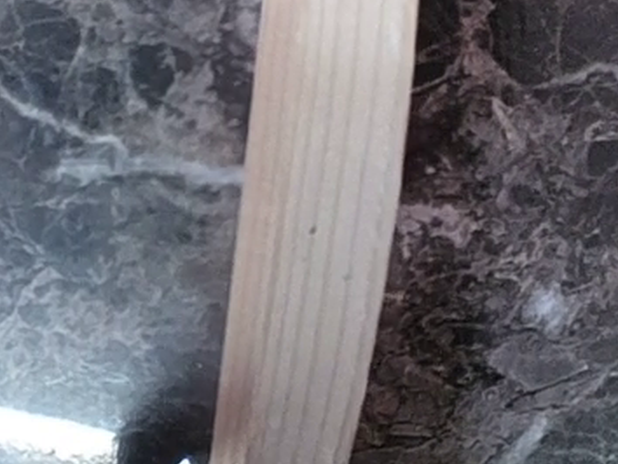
**Question:** Distance of point [240, 245] from the lens, in inches? A rough figure will do. Use a full sentence.
**Answer:** Point [240, 245] lies at roughly 4 inches from the camera.

**Question:** How far away does point [35, 51] sit from the point where this was shot, in inches? A rough figure will do. Use a full sentence.
**Answer:** The depth of point [35, 51] is 3 inches.

**Question:** Estimate how far from the lens point [299, 65] is. Measure in inches. A rough figure will do. Use a full sentence.
**Answer:** Measured from the camera, point [299, 65] is 3 inches away.

**Question:** Please compute the straight-line distance between point [566, 269] and point [240, 245]. Measure in inches. A rough figure will do. Use a full sentence.
**Answer:** The estimated distance from point [240, 245] to point [566, 269] is 2 inches.

**Question:** In this picture, how far from the camera is point [594, 79], in inches? A rough figure will do. Use a full sentence.
**Answer:** Point [594, 79] is at a depth of 3 inches.

**Question:** Compute the depth of point [109, 201] in camera coordinates. Measure in inches. A rough figure will do. Use a full sentence.
**Answer:** The camera sees point [109, 201] at a depth of 4 inches.

**Question:** camera to point [175, 391] distance pls
Measure in inches. A rough figure will do. Use a full sentence.
**Answer:** In this image, the depth of point [175, 391] is roughly 4 inches.

